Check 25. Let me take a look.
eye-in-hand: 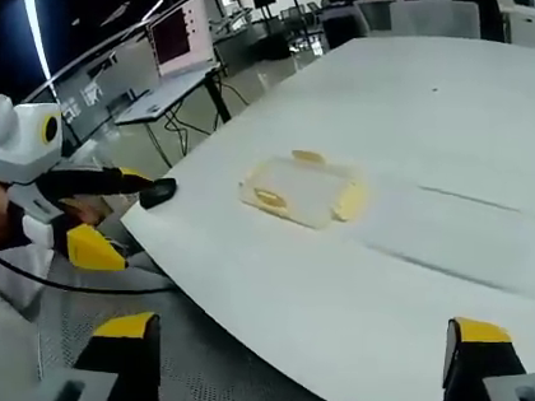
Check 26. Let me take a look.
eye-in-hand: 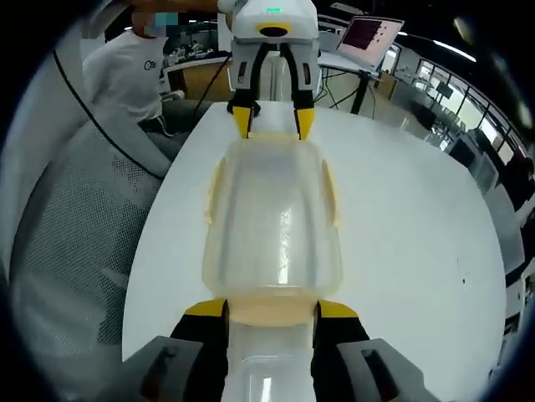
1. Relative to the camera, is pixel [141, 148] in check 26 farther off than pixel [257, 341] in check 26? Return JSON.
{"estimate": true}
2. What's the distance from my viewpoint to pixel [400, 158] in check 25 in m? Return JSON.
{"estimate_m": 0.355}
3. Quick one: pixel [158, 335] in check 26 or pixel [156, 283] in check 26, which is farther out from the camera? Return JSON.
{"estimate": "pixel [156, 283] in check 26"}
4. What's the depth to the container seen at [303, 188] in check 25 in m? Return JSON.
{"estimate_m": 0.386}
